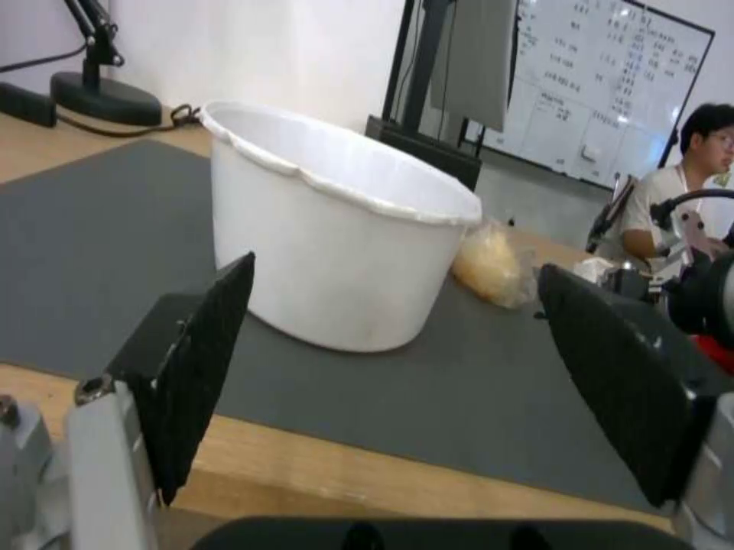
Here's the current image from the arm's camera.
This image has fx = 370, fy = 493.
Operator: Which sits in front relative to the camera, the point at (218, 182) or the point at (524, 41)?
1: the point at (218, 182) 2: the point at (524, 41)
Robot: 1
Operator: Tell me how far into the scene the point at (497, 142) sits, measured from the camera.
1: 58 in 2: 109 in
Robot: 2
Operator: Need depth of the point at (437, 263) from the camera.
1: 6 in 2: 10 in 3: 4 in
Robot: 2
